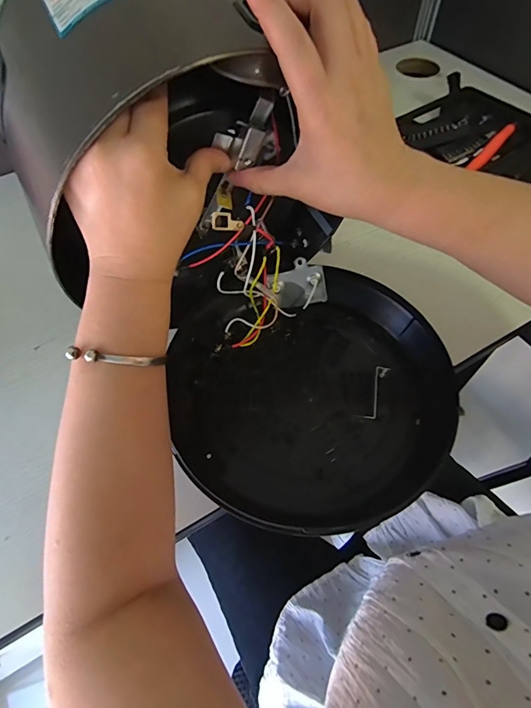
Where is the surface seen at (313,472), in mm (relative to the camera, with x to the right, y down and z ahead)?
(41, 102, 331)

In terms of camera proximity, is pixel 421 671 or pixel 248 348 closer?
pixel 421 671

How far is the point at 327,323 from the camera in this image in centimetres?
40.8

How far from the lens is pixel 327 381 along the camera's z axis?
37.8 centimetres

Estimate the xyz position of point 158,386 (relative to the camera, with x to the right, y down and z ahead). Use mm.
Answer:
(-70, 21, 252)

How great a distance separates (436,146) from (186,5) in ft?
1.400

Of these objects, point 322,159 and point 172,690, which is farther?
point 322,159

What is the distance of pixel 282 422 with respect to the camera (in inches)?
13.93

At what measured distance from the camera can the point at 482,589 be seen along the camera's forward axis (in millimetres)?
248

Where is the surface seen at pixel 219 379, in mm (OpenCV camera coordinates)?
(-45, 25, 376)

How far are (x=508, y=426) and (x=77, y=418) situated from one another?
2.406 ft

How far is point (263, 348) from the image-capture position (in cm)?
39.9

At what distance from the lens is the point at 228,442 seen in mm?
350

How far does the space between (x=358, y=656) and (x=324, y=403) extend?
0.187 meters

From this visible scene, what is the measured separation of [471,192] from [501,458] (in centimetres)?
65.3

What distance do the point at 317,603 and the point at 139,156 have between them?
1.653 ft

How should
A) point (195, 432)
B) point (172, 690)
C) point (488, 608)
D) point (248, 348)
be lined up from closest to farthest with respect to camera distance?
point (172, 690)
point (488, 608)
point (195, 432)
point (248, 348)

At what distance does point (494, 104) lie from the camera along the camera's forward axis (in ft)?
1.981

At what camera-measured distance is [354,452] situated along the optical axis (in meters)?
0.337

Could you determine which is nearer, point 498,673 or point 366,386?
point 498,673

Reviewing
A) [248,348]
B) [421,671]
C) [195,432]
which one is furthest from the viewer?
[248,348]

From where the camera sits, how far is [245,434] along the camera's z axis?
1.152 feet

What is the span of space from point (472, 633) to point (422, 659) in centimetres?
4.3
